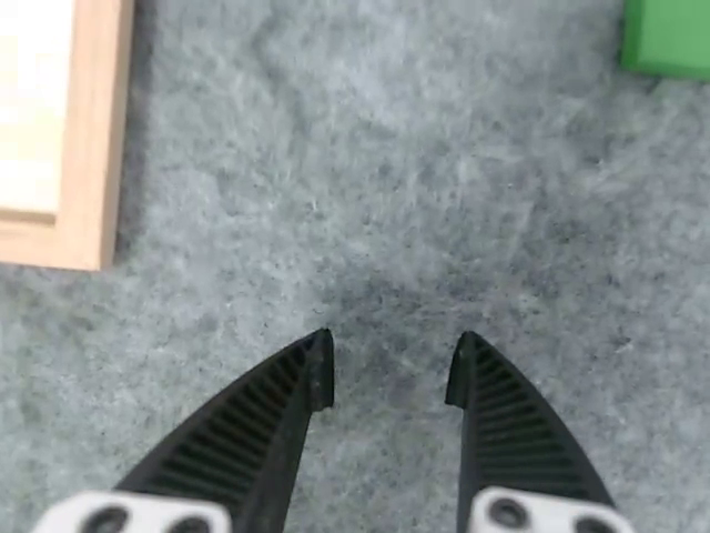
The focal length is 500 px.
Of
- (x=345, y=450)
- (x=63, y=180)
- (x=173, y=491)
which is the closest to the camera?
(x=173, y=491)

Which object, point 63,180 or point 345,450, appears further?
point 345,450

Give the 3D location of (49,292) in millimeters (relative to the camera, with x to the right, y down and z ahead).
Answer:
(-76, 8, 128)

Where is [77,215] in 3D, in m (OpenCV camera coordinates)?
(-0.063, -0.010, 0.118)

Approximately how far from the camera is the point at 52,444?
131 millimetres

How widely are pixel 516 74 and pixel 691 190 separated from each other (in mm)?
61

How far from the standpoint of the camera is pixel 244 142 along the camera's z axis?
5.14 inches

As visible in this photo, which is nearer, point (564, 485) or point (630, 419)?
point (564, 485)

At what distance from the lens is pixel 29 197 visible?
0.124 meters

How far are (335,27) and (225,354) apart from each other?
0.295ft

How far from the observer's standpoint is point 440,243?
0.450 feet

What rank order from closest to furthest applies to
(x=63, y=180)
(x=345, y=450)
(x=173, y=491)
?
1. (x=173, y=491)
2. (x=63, y=180)
3. (x=345, y=450)

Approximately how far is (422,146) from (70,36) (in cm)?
8.8

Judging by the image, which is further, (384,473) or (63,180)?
(384,473)

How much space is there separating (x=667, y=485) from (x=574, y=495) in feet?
0.319

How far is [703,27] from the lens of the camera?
0.129 metres

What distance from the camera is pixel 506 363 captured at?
0.368 feet

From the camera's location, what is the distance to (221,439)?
9.0 centimetres

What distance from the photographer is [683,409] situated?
148 millimetres

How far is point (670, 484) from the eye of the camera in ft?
0.488

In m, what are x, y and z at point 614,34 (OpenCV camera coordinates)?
(0.072, -0.061, 0.137)

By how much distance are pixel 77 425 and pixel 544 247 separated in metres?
0.133
